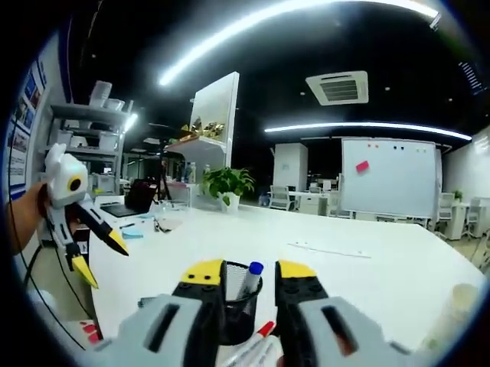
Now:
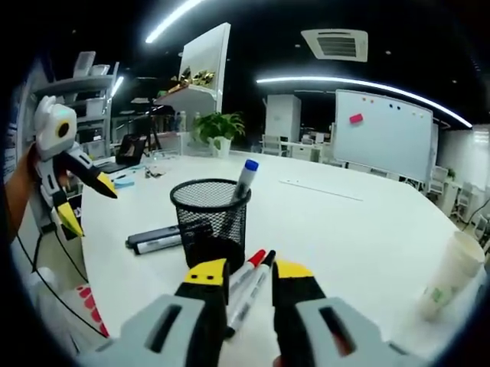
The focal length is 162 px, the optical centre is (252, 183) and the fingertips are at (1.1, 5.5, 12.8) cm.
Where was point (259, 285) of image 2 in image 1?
[267, 353]
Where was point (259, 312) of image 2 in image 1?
out of view
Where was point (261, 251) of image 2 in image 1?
[270, 322]
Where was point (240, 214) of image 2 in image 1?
[251, 301]
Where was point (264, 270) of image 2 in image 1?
[272, 340]
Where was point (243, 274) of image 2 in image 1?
[252, 344]
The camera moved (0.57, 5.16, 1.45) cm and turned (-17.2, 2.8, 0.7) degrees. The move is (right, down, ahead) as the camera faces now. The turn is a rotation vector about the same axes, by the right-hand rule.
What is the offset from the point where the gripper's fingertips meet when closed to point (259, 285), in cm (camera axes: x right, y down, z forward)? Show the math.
Same point in image 1: (267, 353)
Lens distortion: too large to triangulate
Depth by eye ≈ 15.1 cm
Right of the camera ≈ 0.8 cm
Down from the camera ≈ 11.1 cm
From the fingertips = (right, down, depth) − fingertips = (0.8, 11.1, 15.1) − (1.1, 5.5, 12.8) = (-0.3, 5.6, 2.3) cm
Would the fingertips close on that exact spot? no
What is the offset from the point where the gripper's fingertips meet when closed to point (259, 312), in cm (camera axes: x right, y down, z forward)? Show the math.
Same point in image 1: out of view, so can't triangulate
Depth by eye ≈ 12.2 cm
Right of the camera ≈ 0.8 cm
Down from the camera ≈ 12.8 cm
From the fingertips = (right, down, depth) − fingertips = (0.8, 12.8, 12.2) − (1.1, 5.5, 12.8) = (-0.3, 7.3, -0.6) cm
Would the fingertips close on that exact spot? no
